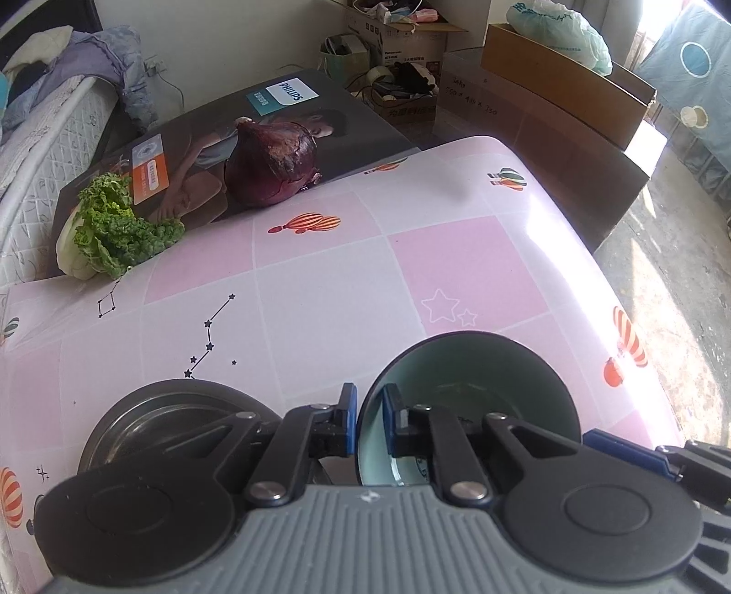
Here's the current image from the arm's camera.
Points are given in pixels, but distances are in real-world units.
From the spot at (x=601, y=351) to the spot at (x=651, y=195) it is 146.9 centimetres.
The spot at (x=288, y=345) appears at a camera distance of 22.2 centimetres.
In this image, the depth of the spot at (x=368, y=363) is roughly 21.9 centimetres.
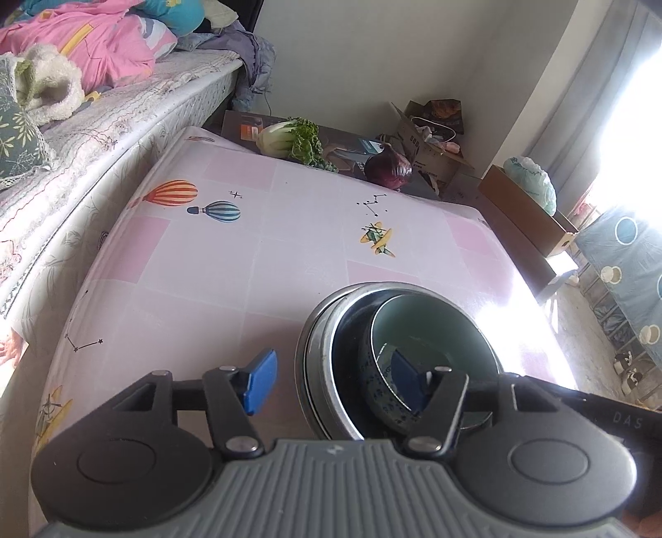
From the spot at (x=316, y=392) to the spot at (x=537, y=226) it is 104.0 centimetres.
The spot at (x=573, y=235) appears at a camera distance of 90.7 centimetres.
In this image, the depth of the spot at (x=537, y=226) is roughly 88.8 centimetres.
